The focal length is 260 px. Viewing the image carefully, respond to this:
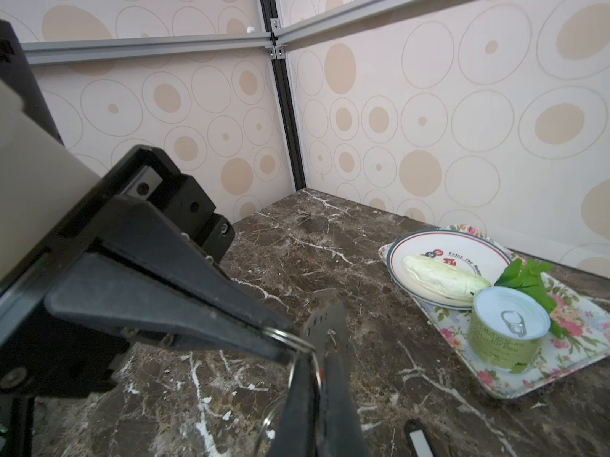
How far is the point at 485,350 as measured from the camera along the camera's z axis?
298 millimetres

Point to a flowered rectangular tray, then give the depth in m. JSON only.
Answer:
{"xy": [587, 340], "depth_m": 0.305}

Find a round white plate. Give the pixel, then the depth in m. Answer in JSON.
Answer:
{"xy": [468, 245], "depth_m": 0.467}

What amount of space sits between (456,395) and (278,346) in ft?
1.009

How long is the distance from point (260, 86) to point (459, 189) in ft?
2.009

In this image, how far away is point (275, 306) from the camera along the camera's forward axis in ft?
1.492

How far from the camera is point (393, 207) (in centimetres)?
68.3

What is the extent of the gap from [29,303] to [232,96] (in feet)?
2.427

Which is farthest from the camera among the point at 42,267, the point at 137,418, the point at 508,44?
the point at 508,44

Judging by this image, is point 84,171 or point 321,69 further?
point 321,69

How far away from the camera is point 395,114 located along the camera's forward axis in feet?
1.892

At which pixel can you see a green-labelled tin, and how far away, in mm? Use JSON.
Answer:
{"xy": [508, 332], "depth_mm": 272}

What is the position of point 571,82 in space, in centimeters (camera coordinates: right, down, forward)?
(39.2, -20.1, 35.1)

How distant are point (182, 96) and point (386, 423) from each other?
73.9 cm

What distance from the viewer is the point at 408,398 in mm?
296

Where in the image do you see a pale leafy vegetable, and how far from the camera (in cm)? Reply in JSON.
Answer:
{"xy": [444, 279], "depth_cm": 37.2}

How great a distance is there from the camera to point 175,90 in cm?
63.2

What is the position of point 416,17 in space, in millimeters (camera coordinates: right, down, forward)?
(209, -370, 464)

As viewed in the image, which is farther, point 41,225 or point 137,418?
point 137,418

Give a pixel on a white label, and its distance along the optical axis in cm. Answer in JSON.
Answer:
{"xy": [419, 439], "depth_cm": 26.2}

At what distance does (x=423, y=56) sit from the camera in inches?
19.00

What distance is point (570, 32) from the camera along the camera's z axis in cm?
33.3
